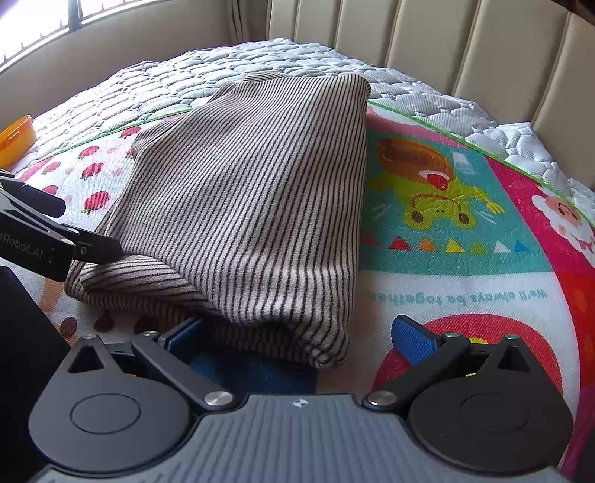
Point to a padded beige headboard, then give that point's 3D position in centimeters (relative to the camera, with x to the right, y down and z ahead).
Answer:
(446,44), at (30.5, -43.2, 39.7)

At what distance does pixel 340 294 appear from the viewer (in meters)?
0.134

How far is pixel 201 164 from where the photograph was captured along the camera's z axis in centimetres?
18.5

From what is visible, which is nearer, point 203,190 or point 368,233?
point 203,190

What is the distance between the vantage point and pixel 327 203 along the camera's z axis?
0.167 metres

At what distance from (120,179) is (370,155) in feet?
0.823

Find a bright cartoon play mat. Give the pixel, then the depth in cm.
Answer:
(465, 267), 17.5 cm

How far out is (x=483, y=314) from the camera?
0.487 feet

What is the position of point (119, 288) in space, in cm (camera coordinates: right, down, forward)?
(-10.4, 2.1, 13.5)

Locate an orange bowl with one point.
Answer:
[15, 139]

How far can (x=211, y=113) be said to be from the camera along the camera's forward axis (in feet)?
0.751

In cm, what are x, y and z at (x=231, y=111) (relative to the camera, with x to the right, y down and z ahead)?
(-6.6, -13.5, 23.7)

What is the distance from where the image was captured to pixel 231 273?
0.130 m

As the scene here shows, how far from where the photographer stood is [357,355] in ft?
0.463

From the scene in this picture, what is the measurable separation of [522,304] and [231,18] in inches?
72.79

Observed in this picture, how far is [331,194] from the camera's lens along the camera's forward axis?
173 mm

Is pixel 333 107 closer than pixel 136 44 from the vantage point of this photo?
Yes

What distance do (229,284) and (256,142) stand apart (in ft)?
0.388

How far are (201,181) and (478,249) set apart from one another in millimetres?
209

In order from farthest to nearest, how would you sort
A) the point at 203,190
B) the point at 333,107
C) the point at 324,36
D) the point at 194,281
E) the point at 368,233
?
the point at 324,36
the point at 333,107
the point at 368,233
the point at 203,190
the point at 194,281
